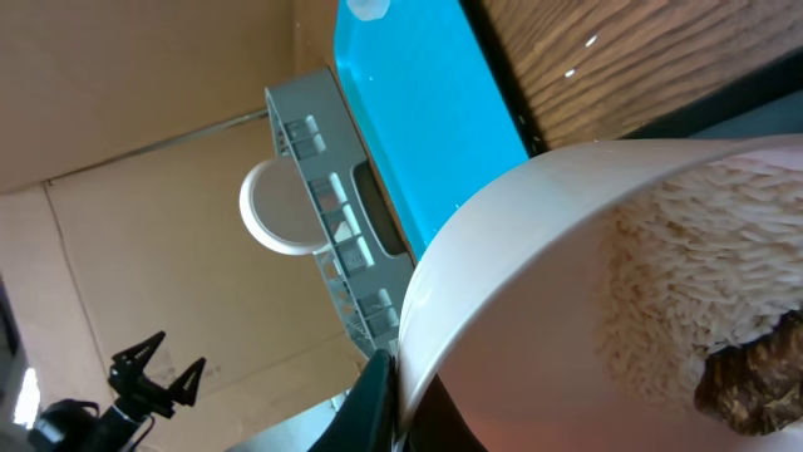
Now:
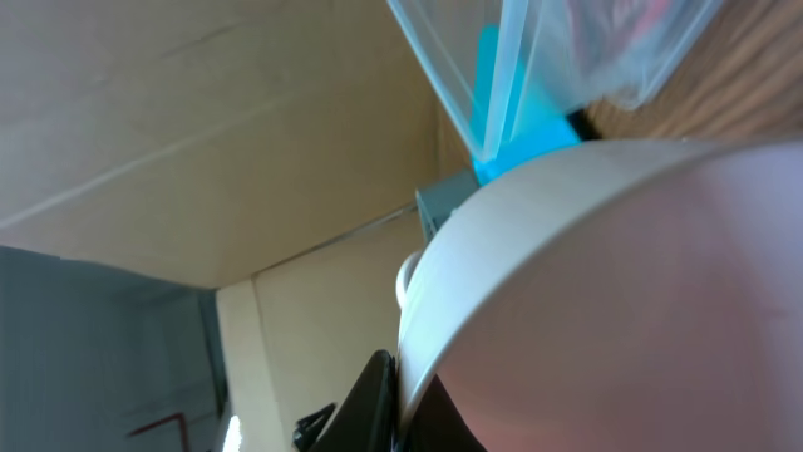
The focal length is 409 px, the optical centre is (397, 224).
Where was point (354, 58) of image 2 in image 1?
out of view
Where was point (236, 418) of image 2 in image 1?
[32, 360]
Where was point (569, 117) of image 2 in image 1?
[460, 1]
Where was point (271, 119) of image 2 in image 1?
out of view
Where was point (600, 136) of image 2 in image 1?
[492, 30]
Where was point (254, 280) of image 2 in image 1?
[46, 189]
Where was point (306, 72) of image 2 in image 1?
out of view
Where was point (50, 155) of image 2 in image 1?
out of view
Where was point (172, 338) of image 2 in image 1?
out of view
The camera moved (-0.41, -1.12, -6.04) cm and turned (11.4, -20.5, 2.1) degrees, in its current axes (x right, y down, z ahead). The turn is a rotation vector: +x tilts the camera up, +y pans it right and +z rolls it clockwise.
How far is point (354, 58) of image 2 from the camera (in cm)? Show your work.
In image 1: out of view, so can't triangulate
Estimated depth ~ 61.9 cm
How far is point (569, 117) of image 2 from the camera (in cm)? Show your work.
In image 1: (460, 1)
Lens distortion: small
Corrected for the turn = (460, 1) rotated by (-11.4, 20.5, -2.1) degrees = (605, 73)
Shift in y = 73 - 117 = -44 px
Pixels from centre = 73 - 224 = -151 px
Depth = (focal length * move down - pixels from centre * move ahead) / shift = (409 * (-1.12) - (-151) * (-6.04)) / (-44) = (-458.08 - 912.04) / (-44) = -1370.12 / (-44) = 31.1 cm
